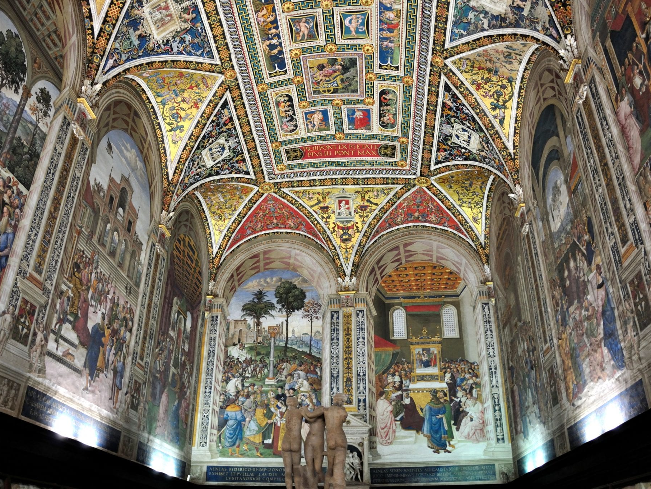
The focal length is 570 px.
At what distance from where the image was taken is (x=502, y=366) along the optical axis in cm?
1593

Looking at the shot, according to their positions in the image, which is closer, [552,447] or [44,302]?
[44,302]

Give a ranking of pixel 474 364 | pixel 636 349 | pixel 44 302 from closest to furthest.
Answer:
1. pixel 636 349
2. pixel 44 302
3. pixel 474 364

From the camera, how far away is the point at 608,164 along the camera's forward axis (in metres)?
7.85

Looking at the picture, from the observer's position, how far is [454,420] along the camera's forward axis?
16306 millimetres

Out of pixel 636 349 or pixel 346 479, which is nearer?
pixel 636 349

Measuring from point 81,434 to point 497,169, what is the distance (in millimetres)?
10424

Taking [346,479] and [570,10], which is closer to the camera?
[570,10]

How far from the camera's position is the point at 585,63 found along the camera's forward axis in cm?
868

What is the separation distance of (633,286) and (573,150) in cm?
298

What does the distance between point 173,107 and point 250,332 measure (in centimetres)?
759

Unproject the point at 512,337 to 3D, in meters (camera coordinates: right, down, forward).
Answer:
(4.75, 2.35, 14.42)

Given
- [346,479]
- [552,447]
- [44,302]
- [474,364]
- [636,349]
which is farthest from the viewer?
[474,364]

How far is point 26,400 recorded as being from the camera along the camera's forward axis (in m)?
8.22

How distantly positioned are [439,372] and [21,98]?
13.5 metres

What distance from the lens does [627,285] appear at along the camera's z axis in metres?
7.42

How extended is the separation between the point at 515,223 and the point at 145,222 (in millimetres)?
8574

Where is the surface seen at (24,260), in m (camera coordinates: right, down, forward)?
(-4.35, 0.24, 8.28)

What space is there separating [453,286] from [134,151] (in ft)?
38.0

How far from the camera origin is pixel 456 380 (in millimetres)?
17116

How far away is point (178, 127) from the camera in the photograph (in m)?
13.5

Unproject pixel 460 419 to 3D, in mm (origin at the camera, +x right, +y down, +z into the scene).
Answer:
(3867, 4998, 16242)

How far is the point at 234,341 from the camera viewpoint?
1770 cm
